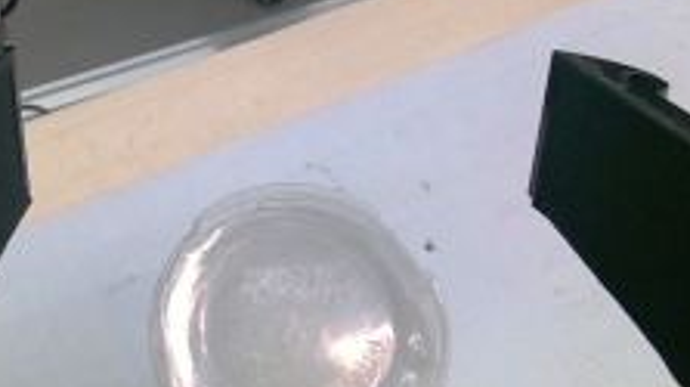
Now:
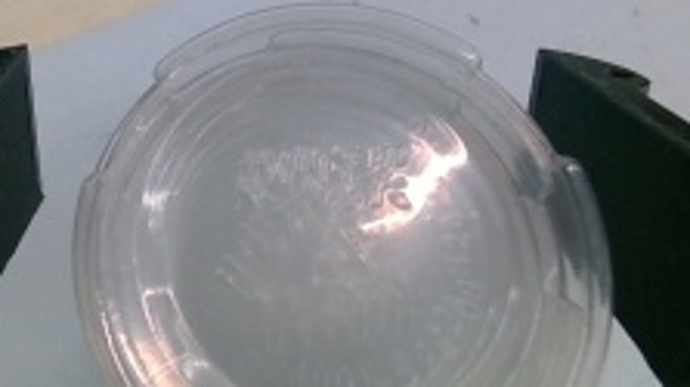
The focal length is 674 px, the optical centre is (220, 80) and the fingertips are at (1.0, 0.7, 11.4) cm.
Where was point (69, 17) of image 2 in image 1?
[82, 183]
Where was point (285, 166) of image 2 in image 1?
[269, 279]
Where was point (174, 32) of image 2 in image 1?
[175, 197]
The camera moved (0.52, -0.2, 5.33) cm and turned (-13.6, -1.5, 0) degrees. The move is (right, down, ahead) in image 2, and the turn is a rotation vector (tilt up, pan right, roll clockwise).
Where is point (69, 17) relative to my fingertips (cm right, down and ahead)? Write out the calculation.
In image 1: (82, 183)
Lens distortion: small
With the camera's turn undone = (82, 183) rotated by (13.6, 1.5, 0) degrees = (101, 22)
Shift in x = 101 - 69 = 32 px
Pixels from centre = 101 - 220 = -119 px
Depth = (focal length * move right - pixels from centre * move ahead) / shift = (674 * 0.52 - (-119) * 5.33) / 32 = (350.48 - (-634.27)) / 32 = 984.75 / 32 = 30.8 cm
Right of the camera = (x - centre x) * depth / focal length = (69 - 220) * 30.8 / 674 = -6.9 cm
Down from the camera = (y - centre y) * depth / focal length = (17 - 80) * 30.8 / 674 = -2.9 cm
From the fingertips = (right, down, depth) - fingertips = (-6.9, -2.9, 30.8) - (1.0, 0.7, 11.4) = (-7.9, -3.6, 19.4) cm
Between the fingers? no
